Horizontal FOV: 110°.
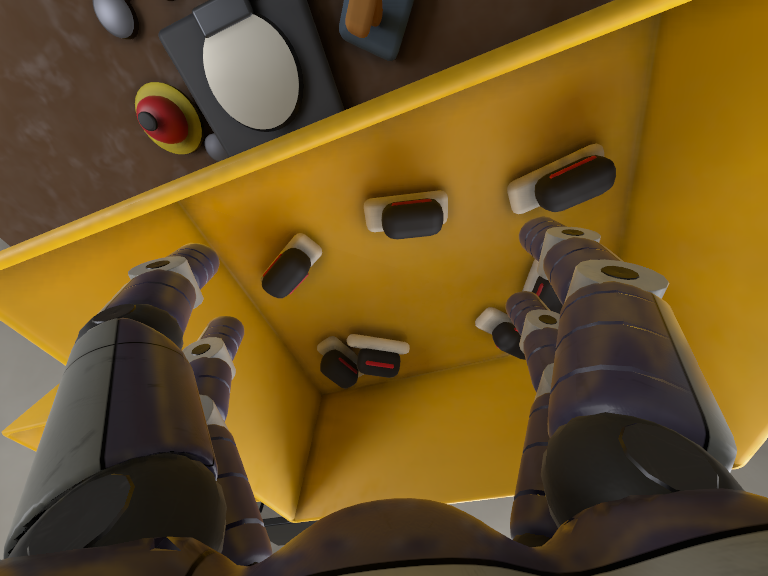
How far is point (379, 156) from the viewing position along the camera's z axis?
482 millimetres

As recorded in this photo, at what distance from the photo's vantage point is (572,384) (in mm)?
66

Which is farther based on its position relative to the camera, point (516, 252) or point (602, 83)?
point (516, 252)

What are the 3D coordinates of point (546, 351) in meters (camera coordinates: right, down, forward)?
(0.093, 0.036, 0.154)

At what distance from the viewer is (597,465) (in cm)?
4.8

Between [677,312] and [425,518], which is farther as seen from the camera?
[677,312]

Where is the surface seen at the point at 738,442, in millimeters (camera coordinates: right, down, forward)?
(575, 251, 438)

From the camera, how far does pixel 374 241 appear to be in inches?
22.51

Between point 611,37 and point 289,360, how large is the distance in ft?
2.92

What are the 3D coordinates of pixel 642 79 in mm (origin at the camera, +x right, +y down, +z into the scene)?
(403, -325, 421)

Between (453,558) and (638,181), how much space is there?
684 mm

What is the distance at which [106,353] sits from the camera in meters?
0.08

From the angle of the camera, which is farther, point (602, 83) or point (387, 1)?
point (602, 83)

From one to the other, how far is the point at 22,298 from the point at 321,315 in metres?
0.46

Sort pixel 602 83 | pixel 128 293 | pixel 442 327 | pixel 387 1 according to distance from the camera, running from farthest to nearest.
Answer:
pixel 442 327, pixel 602 83, pixel 387 1, pixel 128 293

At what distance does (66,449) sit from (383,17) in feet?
1.69

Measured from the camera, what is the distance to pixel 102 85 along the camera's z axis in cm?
43.9

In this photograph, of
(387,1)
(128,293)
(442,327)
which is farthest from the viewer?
(442,327)

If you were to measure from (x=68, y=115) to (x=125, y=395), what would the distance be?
700 mm

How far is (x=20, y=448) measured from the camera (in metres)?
1.26

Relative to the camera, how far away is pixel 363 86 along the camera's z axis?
0.44 meters

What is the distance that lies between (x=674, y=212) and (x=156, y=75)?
0.86 metres

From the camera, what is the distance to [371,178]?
0.50 m
